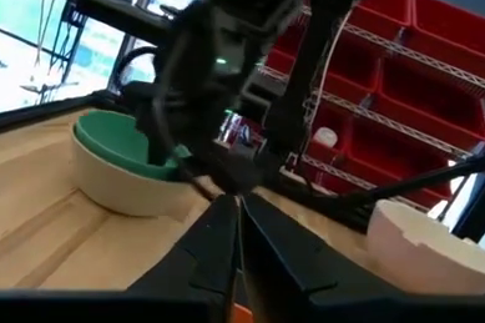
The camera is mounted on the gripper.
Query: Tell me the sideways offset of the green bowl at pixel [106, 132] relative to the end effector.
(1) right by 12.1 cm (2) left by 12.1 cm
Result: (2)
Query: Quick check: fingertips to the green bowl, along the approach axis, how far?
(1) 70.8 cm (2) 39.7 cm
Result: (2)
